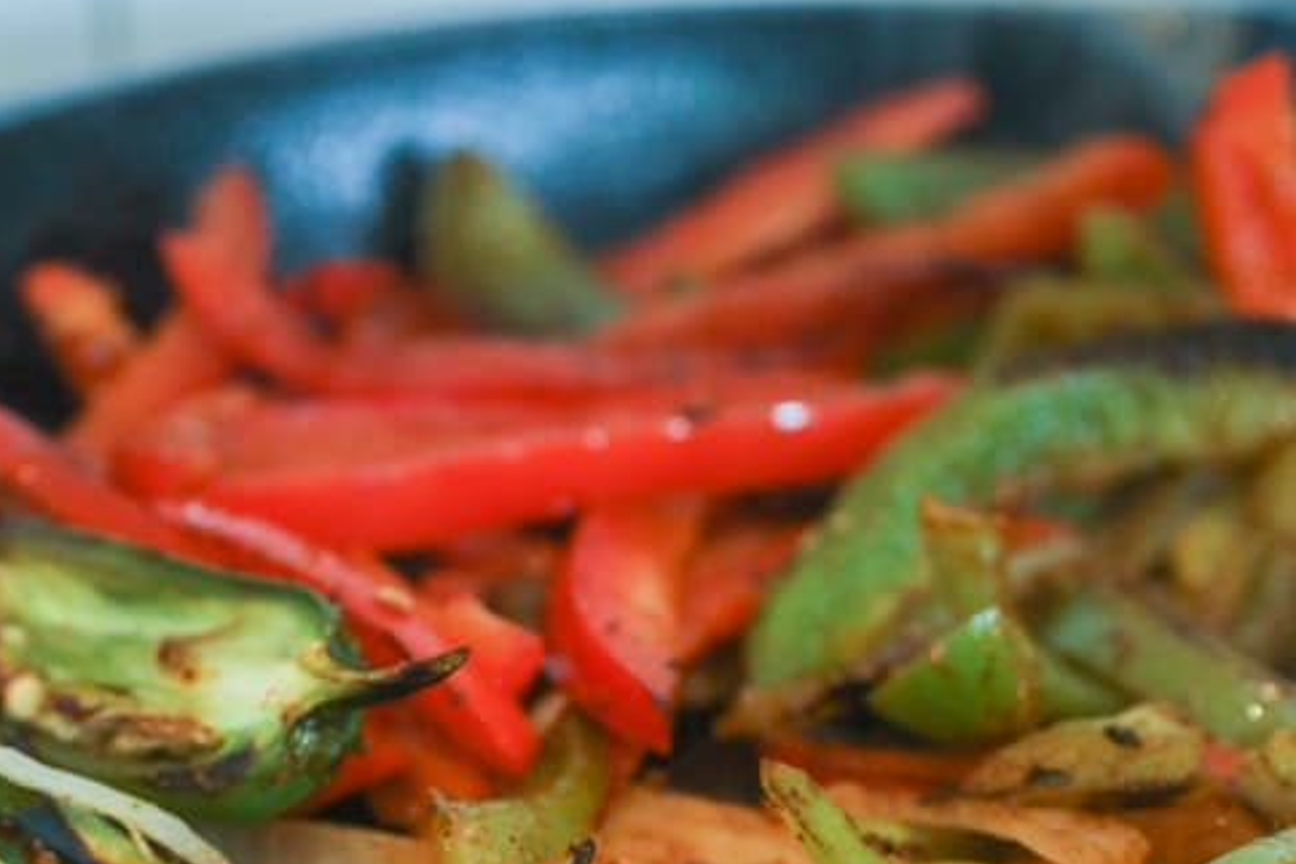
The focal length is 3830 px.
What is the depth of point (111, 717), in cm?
36.7
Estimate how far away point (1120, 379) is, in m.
0.404
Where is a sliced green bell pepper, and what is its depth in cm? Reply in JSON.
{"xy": [524, 817], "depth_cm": 36.0}
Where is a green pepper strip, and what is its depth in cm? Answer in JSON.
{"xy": [876, 857], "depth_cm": 35.0}
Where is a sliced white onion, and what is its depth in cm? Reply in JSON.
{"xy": [1, 766], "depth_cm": 35.0}
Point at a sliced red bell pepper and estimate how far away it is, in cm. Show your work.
Position in the image: (529, 460)
Edge pixels: (135, 484), (948, 387)
Apparent size = √((948 − 135)² + (484 − 387)²) = 819 px
Real size ≈ 8.6 cm
Distance from the camera = focal length × real size / apparent size = 3830 × 8.6 / 819 = 40.2 cm
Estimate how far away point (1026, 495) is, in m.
0.405
